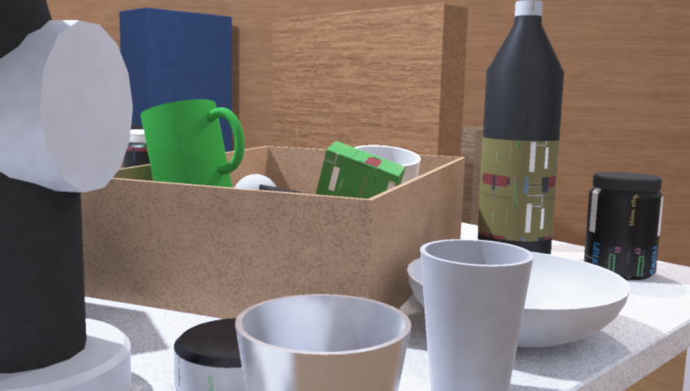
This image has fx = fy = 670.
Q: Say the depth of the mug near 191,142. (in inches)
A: 27.1
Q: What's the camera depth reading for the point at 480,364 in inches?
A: 17.1
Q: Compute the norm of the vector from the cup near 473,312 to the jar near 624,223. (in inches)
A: 15.9
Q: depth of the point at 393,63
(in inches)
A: 88.0
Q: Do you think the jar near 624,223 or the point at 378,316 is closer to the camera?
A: point at 378,316
